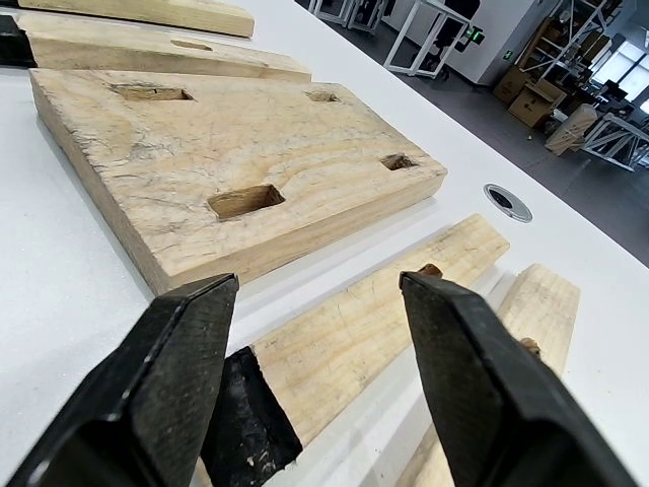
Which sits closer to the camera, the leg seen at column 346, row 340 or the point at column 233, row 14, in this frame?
The leg seen at column 346, row 340
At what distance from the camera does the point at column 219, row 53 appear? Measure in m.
0.247m
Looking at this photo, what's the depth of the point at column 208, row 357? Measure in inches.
3.2in
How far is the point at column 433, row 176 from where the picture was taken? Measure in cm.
24.5cm
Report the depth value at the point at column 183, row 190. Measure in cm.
13.4cm
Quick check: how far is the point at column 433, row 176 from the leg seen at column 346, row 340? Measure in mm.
176mm
